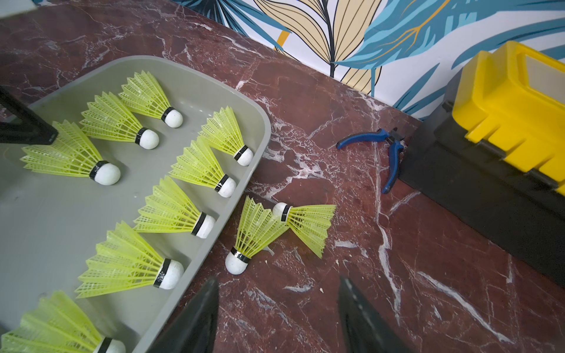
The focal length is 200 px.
Query: Shifting the neon yellow-green plastic shuttlecock located at (56,329) which way, right or left in the camera view, would widen the horizontal gap between it and the pliers located at (379,136)? Return JSON.
Result: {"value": "left"}
Query: To wedge a folded napkin into the gap between the pliers located at (379,136) and the neon yellow-green plastic shuttlecock located at (56,329), which side of the neon yellow-green plastic shuttlecock located at (56,329) should it go against, from the camera's view: right or left? Return JSON.
Result: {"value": "right"}
Query: If a second camera were placed far out along the first camera's view direction, facing back at it, which object would it see as more distant, the neon yellow-green plastic shuttlecock located at (56,329) or the pliers located at (379,136)? Return JSON.
Result: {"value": "the neon yellow-green plastic shuttlecock"}
Query: Reading the image from its top edge downward, does the neon yellow-green plastic shuttlecock located at (56,329) come after the pliers located at (379,136)? Return JSON.
Result: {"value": "yes"}
Query: If this photo were flipped left to right, which half would the part of the shallow grey-beige plastic tray located at (59,214) appear in, right or left? Return JSON.
Result: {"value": "right"}
